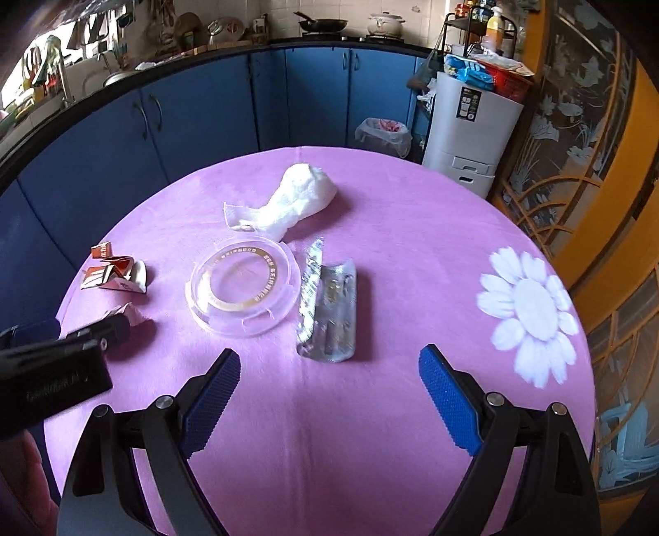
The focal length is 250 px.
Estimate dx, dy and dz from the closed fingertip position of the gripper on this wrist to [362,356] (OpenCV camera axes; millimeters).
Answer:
(19, 11, 21)

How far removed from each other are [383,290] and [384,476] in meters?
0.12

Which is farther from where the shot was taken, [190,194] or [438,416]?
[190,194]

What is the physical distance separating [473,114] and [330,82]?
2.885ft

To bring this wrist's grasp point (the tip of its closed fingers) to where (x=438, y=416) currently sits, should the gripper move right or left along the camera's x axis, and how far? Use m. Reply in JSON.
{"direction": "right", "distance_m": 0.064}

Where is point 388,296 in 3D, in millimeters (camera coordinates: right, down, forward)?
(42, 12, 177)

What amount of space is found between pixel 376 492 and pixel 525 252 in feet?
0.84

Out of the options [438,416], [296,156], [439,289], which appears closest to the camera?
[438,416]

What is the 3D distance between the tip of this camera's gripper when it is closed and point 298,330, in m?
0.03

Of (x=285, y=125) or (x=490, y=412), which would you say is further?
(x=285, y=125)

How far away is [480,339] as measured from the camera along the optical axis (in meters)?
0.16

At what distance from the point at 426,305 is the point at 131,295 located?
0.797ft

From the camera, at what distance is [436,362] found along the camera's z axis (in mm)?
93

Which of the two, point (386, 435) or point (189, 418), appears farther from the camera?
point (386, 435)

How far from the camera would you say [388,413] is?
0.13 m

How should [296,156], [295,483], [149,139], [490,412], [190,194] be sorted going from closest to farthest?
[490,412]
[295,483]
[190,194]
[296,156]
[149,139]

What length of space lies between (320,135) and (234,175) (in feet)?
4.65

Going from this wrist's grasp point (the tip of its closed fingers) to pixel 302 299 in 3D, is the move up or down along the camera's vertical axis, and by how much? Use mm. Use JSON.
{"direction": "up", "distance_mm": 25}

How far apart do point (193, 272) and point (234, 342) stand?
0.247 feet

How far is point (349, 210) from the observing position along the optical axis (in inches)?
9.16

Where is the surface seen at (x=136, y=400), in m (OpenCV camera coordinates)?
(-0.132, 0.083, 0.121)

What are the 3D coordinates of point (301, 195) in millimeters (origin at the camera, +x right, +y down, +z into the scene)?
(-23, -70, 201)

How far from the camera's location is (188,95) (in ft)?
1.76

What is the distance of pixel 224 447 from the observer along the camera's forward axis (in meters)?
0.11

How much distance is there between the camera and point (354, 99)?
1225 mm

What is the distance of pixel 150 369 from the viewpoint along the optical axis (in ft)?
0.45

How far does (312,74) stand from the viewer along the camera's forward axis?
1104mm
